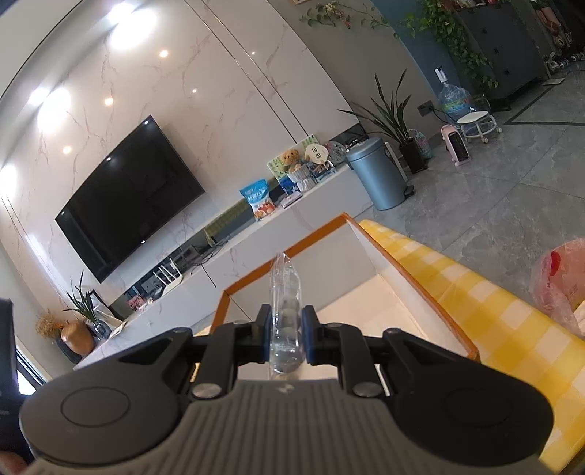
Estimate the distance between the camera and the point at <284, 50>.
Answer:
1.59 meters
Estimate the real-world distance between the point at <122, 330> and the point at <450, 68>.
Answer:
3.45 meters
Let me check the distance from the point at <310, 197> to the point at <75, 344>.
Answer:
2.46 meters
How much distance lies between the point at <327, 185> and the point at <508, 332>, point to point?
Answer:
1.55 meters
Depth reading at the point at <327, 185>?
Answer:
1.66 meters
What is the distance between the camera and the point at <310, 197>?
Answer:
1.68 meters
